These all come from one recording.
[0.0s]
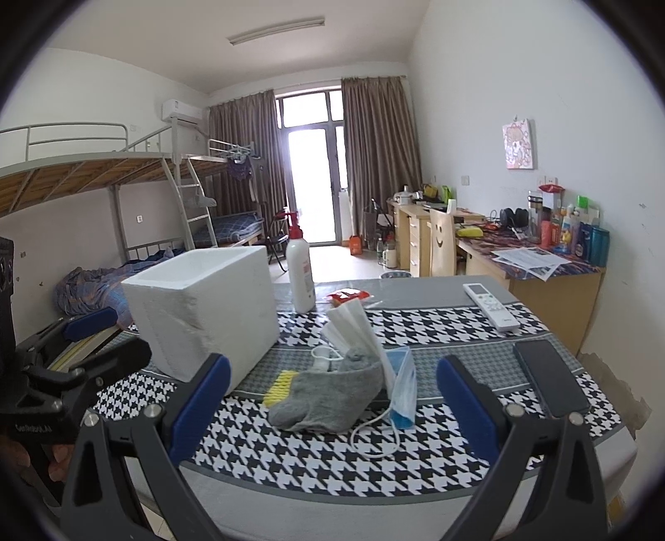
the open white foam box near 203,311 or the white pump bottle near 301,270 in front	The open white foam box
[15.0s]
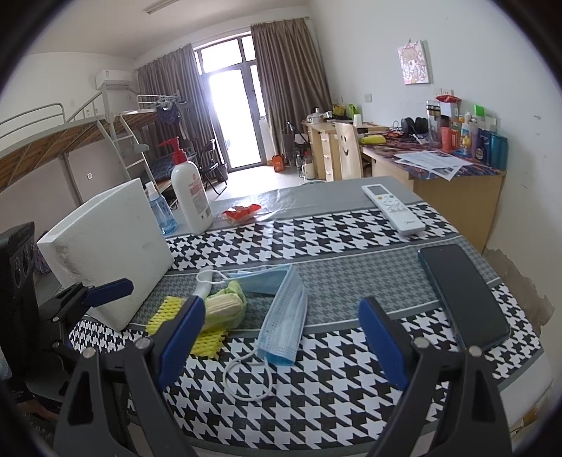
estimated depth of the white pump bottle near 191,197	0.385 m
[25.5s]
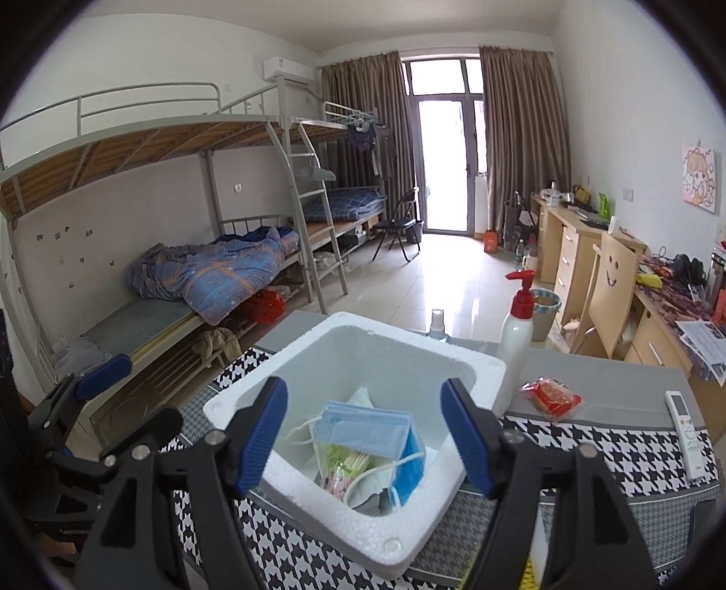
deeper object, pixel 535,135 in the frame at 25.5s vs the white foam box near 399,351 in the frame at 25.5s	Pixel 535,135 in the frame at 25.5s
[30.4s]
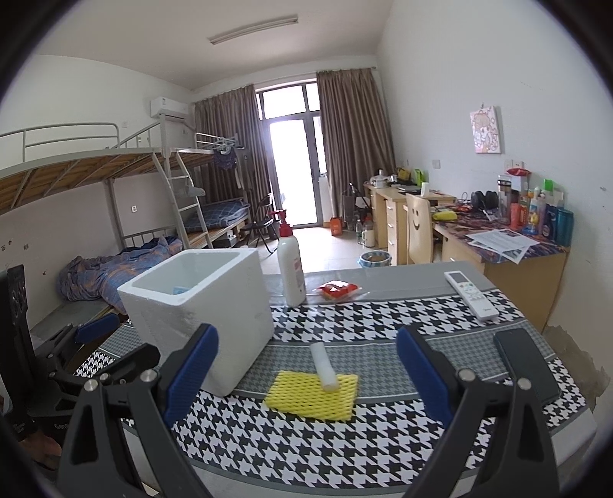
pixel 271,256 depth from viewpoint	3.043 m
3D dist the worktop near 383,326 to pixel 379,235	2.480 m
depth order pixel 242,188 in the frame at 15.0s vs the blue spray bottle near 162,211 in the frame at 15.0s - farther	Pixel 242,188 in the frame at 15.0s
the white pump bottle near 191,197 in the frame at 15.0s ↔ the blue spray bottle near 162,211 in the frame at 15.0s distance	0.113 m
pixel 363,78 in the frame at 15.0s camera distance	1.631 m
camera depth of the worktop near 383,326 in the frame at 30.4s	0.390 m
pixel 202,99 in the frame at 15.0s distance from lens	3.018 m
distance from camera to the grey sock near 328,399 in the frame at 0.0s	0.242 m
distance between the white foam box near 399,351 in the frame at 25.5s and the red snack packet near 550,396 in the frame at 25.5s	0.260 m
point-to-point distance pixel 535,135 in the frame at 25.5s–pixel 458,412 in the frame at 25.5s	3.855 m
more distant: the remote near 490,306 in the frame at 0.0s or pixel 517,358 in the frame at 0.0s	The remote near 490,306 in the frame at 0.0s
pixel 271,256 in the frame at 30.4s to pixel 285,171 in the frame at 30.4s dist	1.752 m
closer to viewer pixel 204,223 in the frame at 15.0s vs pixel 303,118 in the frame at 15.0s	Pixel 204,223 in the frame at 15.0s
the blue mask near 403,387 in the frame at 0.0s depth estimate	0.259 m
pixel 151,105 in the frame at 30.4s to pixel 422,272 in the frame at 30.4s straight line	3.978 m
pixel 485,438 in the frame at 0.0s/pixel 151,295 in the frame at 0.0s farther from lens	Pixel 151,295 in the frame at 0.0s
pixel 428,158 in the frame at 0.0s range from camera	3.010 m
